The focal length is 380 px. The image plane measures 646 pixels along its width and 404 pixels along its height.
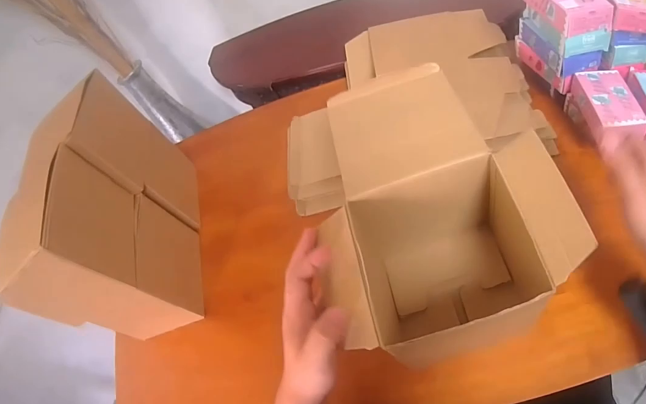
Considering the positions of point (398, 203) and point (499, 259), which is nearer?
point (398, 203)

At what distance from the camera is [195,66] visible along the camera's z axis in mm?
1010

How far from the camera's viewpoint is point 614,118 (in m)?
0.38

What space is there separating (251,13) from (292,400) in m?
0.85

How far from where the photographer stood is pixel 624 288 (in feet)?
0.94

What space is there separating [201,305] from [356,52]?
503 millimetres

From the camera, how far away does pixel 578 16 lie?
34.8 centimetres

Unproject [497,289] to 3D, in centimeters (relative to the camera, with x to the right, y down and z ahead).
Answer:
(20.6, 10.2, 40.3)

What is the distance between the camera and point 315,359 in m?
0.30

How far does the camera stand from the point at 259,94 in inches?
31.52

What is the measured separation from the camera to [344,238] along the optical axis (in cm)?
35.3

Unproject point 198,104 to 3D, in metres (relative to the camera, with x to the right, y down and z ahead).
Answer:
(-0.405, -0.315, 1.128)

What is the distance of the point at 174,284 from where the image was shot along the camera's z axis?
509mm

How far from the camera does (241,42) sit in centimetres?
86.3

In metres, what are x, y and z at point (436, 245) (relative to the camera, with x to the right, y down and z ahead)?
(0.146, 0.055, 0.467)

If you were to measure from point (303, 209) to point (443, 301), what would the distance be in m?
0.25

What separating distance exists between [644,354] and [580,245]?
21.8cm

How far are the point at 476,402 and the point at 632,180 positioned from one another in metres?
0.30

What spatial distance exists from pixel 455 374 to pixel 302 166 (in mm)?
380
